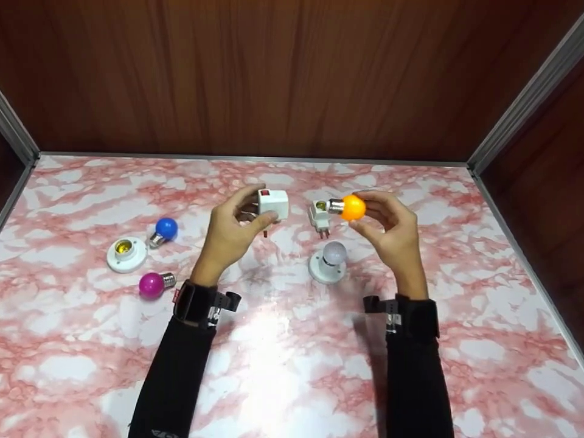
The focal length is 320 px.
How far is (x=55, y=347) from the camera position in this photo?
0.50 meters

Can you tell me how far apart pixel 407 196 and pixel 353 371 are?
46.1cm

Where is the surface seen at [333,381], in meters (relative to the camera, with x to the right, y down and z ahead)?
(0.068, 0.270, 0.536)

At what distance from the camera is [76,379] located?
0.48 meters

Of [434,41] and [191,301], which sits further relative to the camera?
[434,41]

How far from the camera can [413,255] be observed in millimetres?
487

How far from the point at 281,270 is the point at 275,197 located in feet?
0.68

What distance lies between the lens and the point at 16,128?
69.5cm

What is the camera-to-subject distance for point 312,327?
1.921 ft

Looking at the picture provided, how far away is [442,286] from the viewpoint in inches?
26.75

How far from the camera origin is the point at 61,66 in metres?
0.63

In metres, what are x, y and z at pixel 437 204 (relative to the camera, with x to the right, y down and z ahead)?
(0.357, -0.036, 0.816)

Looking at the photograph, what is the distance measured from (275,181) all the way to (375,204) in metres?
0.31

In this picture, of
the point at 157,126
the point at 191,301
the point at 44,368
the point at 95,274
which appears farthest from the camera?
the point at 157,126

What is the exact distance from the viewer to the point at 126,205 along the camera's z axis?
0.69m

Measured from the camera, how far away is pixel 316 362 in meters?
0.55

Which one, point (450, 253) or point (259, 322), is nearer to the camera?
point (259, 322)

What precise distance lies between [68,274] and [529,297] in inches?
36.16

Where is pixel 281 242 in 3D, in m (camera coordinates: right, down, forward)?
(-0.024, 0.051, 0.686)

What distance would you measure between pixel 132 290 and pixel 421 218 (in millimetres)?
649

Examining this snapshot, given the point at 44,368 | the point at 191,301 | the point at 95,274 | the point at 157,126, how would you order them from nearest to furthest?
the point at 191,301 < the point at 44,368 < the point at 95,274 < the point at 157,126

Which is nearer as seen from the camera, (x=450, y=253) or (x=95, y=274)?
(x=95, y=274)

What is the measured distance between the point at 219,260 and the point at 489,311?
55.1cm
